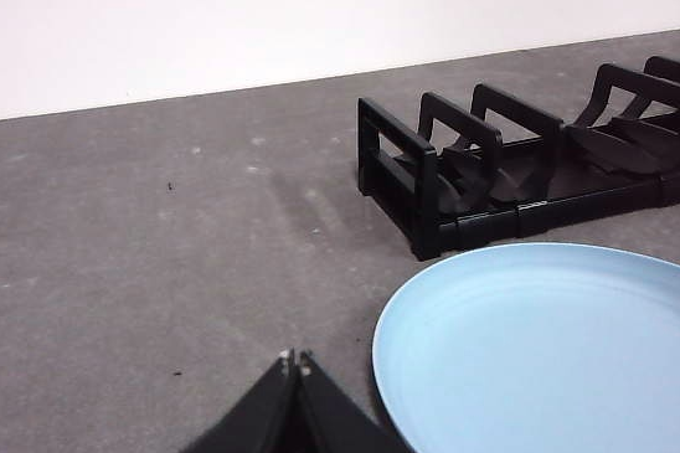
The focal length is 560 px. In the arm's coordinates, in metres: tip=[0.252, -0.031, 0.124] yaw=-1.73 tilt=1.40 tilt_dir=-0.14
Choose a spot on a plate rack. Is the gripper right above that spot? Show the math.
Plate rack: at (521, 164)
Going straight down, the gripper lands: below the image
Offset right in the image ≈ 0.179 m
Offset up in the image ≈ 0.340 m
Image right, in the arm's axes = (cos(yaw), sin(yaw)) = (cos(-1.73), sin(-1.73)) = (-0.159, -0.987)
Image up, in the arm's axes = (-sin(yaw), cos(yaw)) = (0.987, -0.159)
Move = offset right × image right + offset up × image up = 0.179 × (-0.159, -0.987) + 0.340 × (0.987, -0.159) = (0.307, -0.231) m
Goal = tip + move = (0.252, -0.031) + (0.307, -0.231) = (0.559, -0.262) m
Length of the move = √(0.307² + (-0.231)²) = 0.384 m
Lined up (within 0.02 m)? 0.384 ≥ 0.02, so no
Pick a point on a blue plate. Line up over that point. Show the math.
Blue plate: at (540, 375)
Going straight down, the gripper lands: below the image
Offset right in the image ≈ 0.114 m
Offset up in the image ≈ 0.115 m
Image right, in the arm's axes = (cos(yaw), sin(yaw)) = (cos(-1.73), sin(-1.73)) = (-0.159, -0.987)
Image up, in the arm's axes = (-sin(yaw), cos(yaw)) = (0.987, -0.159)
Move = offset right × image right + offset up × image up = 0.114 × (-0.159, -0.987) + 0.115 × (0.987, -0.159) = (0.095, -0.131) m
Goal = tip + move = (0.252, -0.031) + (0.095, -0.131) = (0.347, -0.162) m
Length of the move = √(0.095² + (-0.131)²) = 0.162 m
Lined up to begin with (within 0.02 m)? 0.162 ≥ 0.02, so no
